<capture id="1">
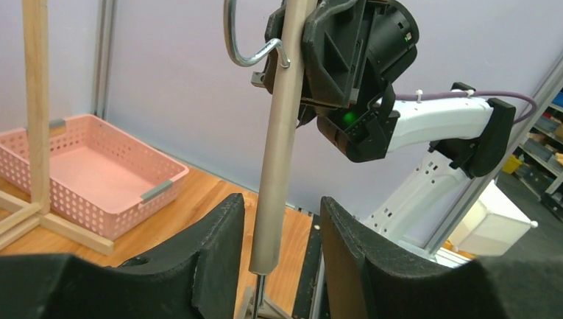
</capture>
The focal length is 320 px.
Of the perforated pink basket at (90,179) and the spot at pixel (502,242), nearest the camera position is the perforated pink basket at (90,179).
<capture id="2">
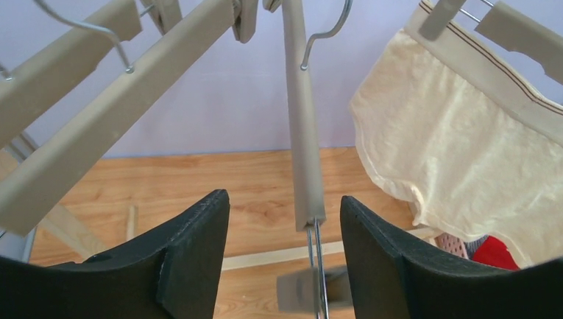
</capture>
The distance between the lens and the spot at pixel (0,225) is 133 millimetres.
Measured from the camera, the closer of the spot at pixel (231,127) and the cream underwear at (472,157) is the cream underwear at (472,157).
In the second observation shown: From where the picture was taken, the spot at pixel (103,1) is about 396 millimetres away.
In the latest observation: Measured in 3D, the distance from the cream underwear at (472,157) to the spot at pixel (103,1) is 488 millimetres.
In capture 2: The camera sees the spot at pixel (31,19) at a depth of 398 millimetres.
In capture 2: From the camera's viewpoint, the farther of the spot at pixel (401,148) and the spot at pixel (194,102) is the spot at pixel (194,102).
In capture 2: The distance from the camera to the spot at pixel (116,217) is 605 millimetres.
